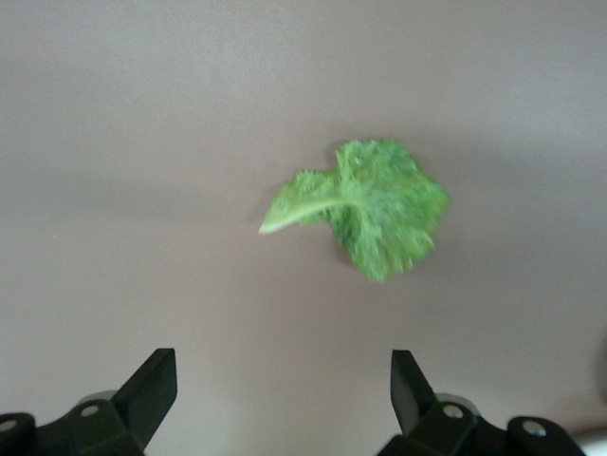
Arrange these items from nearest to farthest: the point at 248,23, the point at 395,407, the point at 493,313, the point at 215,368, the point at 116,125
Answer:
the point at 395,407 < the point at 248,23 < the point at 116,125 < the point at 493,313 < the point at 215,368

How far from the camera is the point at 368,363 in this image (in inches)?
16.55

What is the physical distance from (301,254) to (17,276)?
31.5 cm

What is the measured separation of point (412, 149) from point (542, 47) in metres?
0.131

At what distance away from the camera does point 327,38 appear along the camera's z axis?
1.013ft

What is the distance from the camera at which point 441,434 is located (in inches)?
3.80

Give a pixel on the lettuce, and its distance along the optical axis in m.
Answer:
(370, 208), 0.344 m

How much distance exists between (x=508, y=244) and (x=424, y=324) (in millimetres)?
120

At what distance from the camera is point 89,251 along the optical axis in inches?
15.23

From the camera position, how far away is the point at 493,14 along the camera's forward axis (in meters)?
0.298

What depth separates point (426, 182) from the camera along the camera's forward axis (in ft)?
1.116

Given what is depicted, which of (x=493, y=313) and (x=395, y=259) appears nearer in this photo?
(x=395, y=259)

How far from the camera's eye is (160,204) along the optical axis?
0.366 m

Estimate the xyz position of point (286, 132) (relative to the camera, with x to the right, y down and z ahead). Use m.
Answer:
(-0.018, -0.091, 0.337)

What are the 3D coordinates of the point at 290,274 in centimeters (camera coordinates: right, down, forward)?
(-1.7, 4.4, 38.6)

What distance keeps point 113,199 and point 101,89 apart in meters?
0.103

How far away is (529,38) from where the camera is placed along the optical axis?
30.2cm

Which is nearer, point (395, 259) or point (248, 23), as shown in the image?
point (248, 23)
